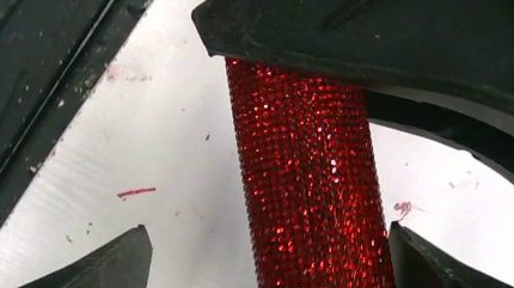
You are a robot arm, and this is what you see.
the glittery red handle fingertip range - 44mm
